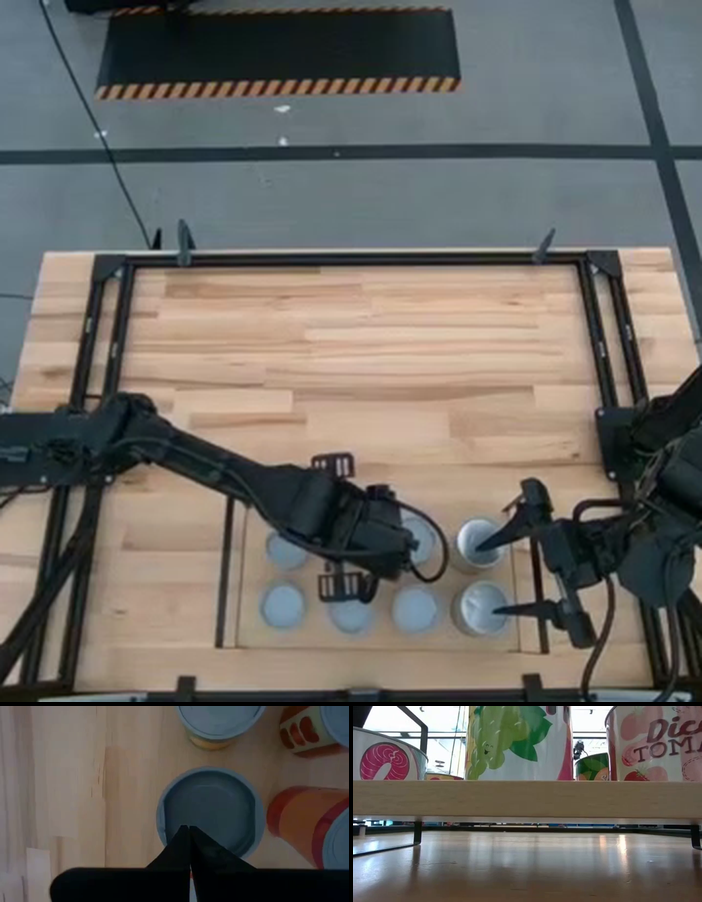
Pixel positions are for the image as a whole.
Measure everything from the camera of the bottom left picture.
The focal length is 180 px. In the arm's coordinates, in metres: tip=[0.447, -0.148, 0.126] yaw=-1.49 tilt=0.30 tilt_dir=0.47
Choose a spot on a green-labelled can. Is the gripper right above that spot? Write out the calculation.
Green-labelled can: pixel (219, 720)
Spot straight below the gripper: (195, 813)
Gap right in the image ≈ 0.020 m
Gap up in the image ≈ 0.082 m
Image right, in the arm's axes = (cos(yaw), sin(yaw)) = (cos(-1.49), sin(-1.49)) = (0.081, -0.997)
Image up, in the arm's axes = (-sin(yaw), cos(yaw)) = (0.997, 0.081)
Move = gap right * image right + gap up * image up = 0.020 * (0.081, -0.997) + 0.082 * (0.997, 0.081) = (0.083, -0.013) m
Goal = tip + move = (0.447, -0.148) + (0.083, -0.013) = (0.530, -0.161) m
Distance to move = sqrt(0.083^2 + (-0.013)^2) = 0.084 m
Lined up (within 0.02 m)? 0.084 >= 0.02, so no
